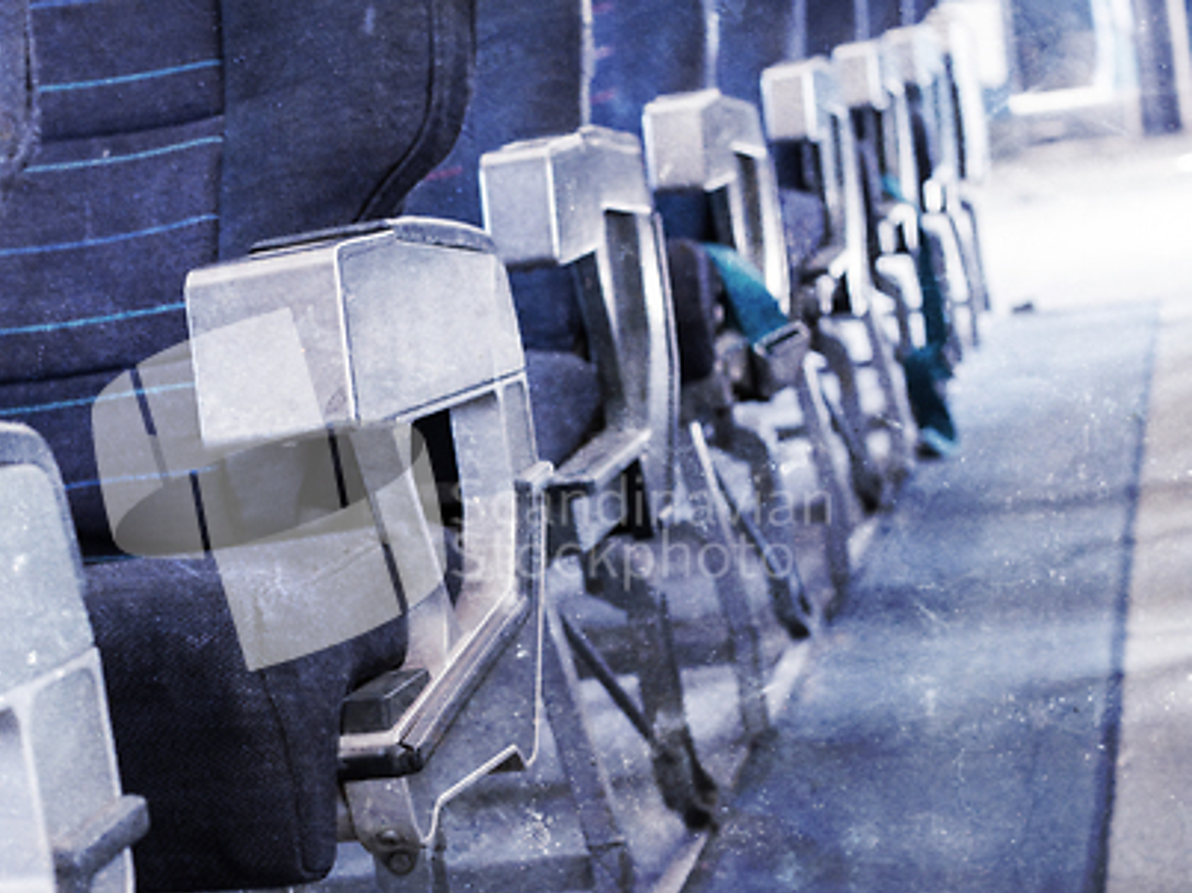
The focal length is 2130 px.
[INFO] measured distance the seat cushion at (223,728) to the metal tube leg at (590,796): 70 centimeters
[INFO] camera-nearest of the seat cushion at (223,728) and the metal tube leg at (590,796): The seat cushion
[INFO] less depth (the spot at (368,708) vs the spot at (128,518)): The spot at (368,708)
